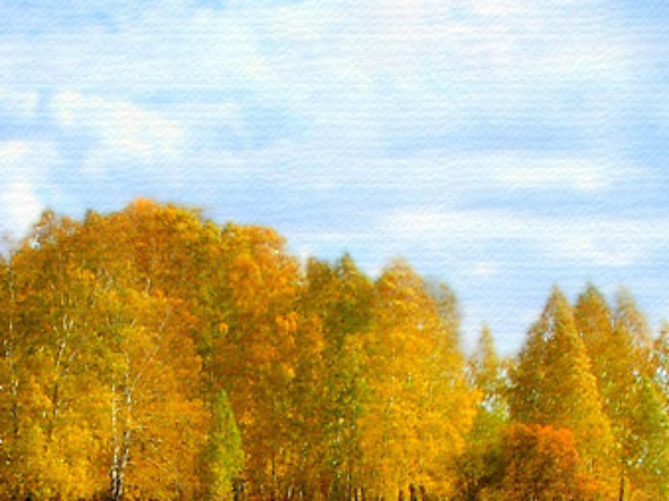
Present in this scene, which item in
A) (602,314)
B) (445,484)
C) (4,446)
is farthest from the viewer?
(602,314)

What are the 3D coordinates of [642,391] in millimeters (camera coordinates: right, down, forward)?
(15855, 7500, 64128)

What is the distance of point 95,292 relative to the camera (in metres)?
45.9

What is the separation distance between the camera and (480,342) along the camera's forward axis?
241ft

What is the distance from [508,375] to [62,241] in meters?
29.2

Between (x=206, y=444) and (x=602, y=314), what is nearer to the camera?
(x=206, y=444)

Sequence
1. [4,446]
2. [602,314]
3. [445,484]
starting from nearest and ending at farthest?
[4,446]
[445,484]
[602,314]

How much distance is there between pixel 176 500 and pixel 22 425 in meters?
11.9

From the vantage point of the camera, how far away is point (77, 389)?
45387mm

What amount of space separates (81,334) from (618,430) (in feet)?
102

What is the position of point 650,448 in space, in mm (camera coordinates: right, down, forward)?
(16131, 10391, 63380)

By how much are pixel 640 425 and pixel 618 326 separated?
21.5 feet

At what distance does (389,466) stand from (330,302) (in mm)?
8556

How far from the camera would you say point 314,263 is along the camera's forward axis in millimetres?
60062

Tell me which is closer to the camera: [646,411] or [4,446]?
[4,446]

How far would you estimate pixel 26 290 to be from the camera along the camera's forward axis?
45657 mm

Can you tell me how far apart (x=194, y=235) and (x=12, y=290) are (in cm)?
1667

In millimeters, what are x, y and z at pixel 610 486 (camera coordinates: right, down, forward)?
(13539, 11812, 60358)

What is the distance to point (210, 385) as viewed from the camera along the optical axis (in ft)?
187

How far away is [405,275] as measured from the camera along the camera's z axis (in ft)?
190

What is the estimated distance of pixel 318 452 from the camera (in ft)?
183

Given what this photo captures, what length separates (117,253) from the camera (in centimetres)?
4851
